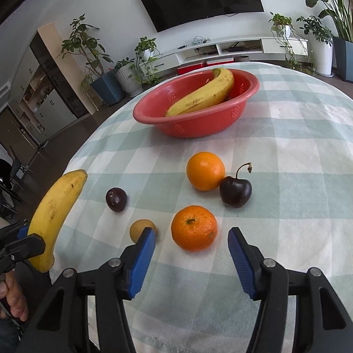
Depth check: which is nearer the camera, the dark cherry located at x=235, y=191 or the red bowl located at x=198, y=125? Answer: The dark cherry.
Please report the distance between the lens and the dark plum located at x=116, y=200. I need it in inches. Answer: 7.5 in.
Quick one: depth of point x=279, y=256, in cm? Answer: 10.3 cm.
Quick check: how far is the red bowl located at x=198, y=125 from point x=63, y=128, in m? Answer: 4.345 m.
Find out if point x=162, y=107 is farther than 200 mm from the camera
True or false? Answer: True.
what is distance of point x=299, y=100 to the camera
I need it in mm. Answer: 211 mm.
